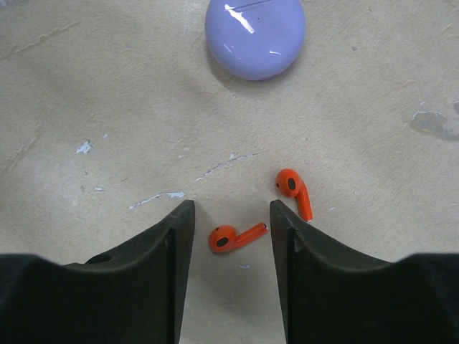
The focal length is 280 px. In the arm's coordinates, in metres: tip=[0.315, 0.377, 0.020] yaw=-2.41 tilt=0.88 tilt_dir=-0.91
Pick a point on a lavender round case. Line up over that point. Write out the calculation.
Lavender round case: pixel (255, 36)
Where the gripper would land: (231, 204)
Error right in the picture ≈ 0.011 m
Error up in the picture ≈ 0.081 m
Picture right, in the arm's axes = (cos(yaw), sin(yaw)) = (cos(-2.41), sin(-2.41)) = (-0.744, -0.668)
Picture up, in the arm's axes = (-sin(yaw), cos(yaw)) = (0.668, -0.744)
Move = error right * picture right + error up * picture up = 0.011 * (-0.744, -0.668) + 0.081 * (0.668, -0.744) = (0.046, -0.068) m
Goal = tip + move = (0.315, 0.377) + (0.046, -0.068) = (0.361, 0.309) m
Distance to move = sqrt(0.046^2 + (-0.068)^2) = 0.082 m
Lined up before moving (within 0.02 m)? 0.082 >= 0.02, so no
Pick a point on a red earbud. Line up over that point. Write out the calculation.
Red earbud: pixel (290, 184)
Where the gripper would land: (231, 204)
Error right in the picture ≈ 0.030 m
Error up in the picture ≈ 0.011 m
Picture right, in the arm's axes = (cos(yaw), sin(yaw)) = (cos(-2.41), sin(-2.41)) = (-0.744, -0.668)
Picture up, in the arm's axes = (-sin(yaw), cos(yaw)) = (0.668, -0.744)
Move = error right * picture right + error up * picture up = 0.030 * (-0.744, -0.668) + 0.011 * (0.668, -0.744) = (-0.015, -0.028) m
Goal = tip + move = (0.315, 0.377) + (-0.015, -0.028) = (0.300, 0.349) m
Distance to move = sqrt((-0.015)^2 + (-0.028)^2) = 0.032 m
Lined up before moving (within 0.02 m)? 0.032 >= 0.02, so no
